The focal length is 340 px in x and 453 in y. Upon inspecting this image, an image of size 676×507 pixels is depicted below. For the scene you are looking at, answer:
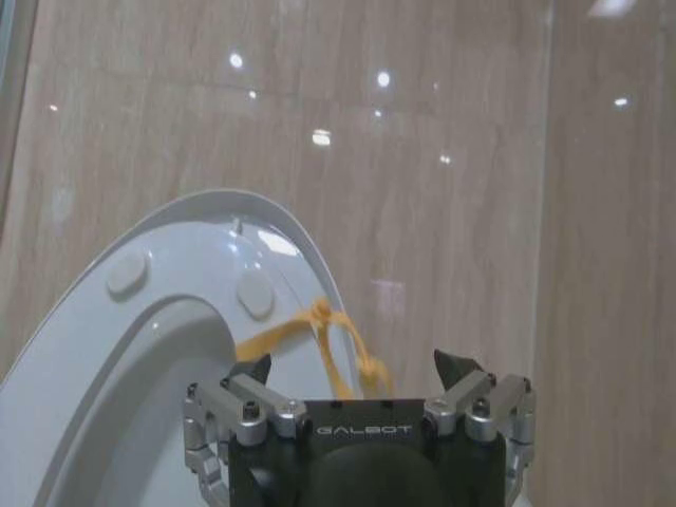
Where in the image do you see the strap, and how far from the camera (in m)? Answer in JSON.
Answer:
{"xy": [321, 313], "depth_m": 0.308}

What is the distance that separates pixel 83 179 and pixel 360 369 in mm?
682

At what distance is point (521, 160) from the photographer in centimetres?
64.7

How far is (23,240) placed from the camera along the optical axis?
65.6 cm

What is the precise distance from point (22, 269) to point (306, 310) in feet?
2.201

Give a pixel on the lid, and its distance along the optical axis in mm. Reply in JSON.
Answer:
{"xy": [157, 338], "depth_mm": 353}

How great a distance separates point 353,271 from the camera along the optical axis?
2.122 feet

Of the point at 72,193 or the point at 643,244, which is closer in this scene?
the point at 643,244

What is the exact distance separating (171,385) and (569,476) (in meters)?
0.539

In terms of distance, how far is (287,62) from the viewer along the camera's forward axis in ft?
2.261

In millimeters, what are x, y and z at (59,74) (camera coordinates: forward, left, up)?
(704, 592, 286)

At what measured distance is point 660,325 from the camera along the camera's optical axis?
361 millimetres

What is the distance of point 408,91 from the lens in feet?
2.210

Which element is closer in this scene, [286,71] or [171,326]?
[171,326]

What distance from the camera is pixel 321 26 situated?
69.3 centimetres

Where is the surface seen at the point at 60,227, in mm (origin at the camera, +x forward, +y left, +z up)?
(659, 553, 43)

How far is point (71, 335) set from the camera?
12.76 inches

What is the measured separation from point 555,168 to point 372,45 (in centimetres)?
38.6

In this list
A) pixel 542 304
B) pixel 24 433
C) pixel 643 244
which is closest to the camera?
pixel 24 433
